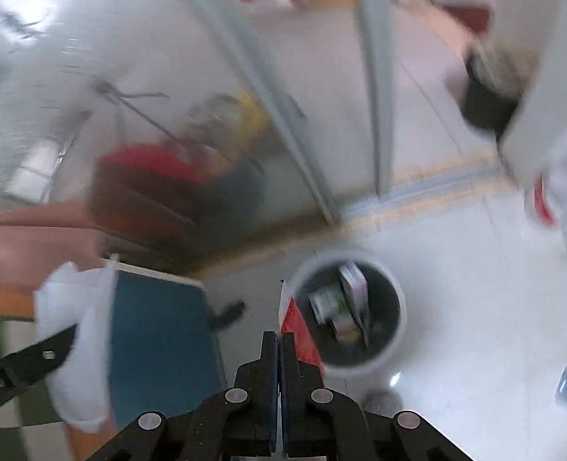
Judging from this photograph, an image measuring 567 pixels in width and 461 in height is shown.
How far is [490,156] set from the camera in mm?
718

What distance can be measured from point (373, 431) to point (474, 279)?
31.01 inches

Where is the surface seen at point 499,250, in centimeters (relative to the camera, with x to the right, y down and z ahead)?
(64.2, 3.3, 64.0)

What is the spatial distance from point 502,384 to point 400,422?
0.859 meters

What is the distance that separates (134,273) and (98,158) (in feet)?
0.888

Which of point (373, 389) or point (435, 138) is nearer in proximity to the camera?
point (373, 389)

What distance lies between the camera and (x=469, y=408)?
1.770ft

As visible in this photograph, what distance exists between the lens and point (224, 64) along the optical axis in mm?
290

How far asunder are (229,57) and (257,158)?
226 mm

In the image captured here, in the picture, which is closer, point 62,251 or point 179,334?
point 62,251

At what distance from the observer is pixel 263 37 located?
26.9 cm

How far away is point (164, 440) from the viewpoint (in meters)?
0.055

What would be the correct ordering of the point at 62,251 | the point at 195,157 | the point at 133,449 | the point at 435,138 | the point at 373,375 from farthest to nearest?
the point at 435,138
the point at 373,375
the point at 195,157
the point at 62,251
the point at 133,449

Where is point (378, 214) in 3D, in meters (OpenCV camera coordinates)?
(0.282, -0.053, 0.790)

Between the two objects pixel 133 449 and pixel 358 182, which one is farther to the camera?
pixel 358 182

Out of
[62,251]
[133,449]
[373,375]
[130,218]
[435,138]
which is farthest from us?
[435,138]

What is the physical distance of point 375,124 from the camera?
0.503m

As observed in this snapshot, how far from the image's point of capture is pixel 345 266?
1.799 feet

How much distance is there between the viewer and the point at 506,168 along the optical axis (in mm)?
687

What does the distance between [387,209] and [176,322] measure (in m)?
0.665

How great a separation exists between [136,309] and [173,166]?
30.1 cm

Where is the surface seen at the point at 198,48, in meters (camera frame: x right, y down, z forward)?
(-0.094, -0.213, 0.258)

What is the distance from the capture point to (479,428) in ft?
1.652
